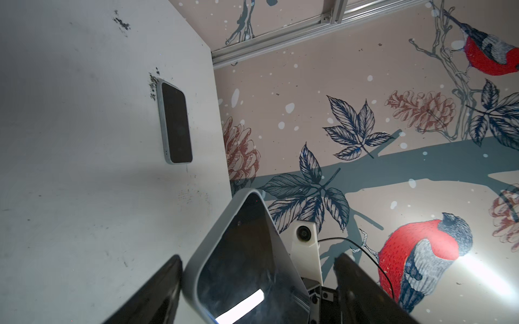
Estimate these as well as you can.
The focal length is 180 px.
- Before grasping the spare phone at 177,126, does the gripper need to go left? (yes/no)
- yes
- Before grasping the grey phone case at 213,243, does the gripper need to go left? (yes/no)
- yes
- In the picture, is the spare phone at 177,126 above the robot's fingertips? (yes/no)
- Yes.
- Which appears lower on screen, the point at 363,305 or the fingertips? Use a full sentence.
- In the picture, the point at 363,305 appears lower than the fingertips.
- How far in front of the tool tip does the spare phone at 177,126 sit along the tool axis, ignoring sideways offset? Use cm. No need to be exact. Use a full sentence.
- Along the tool axis, the spare phone at 177,126 sits beyond the tool tip by 30 centimeters.
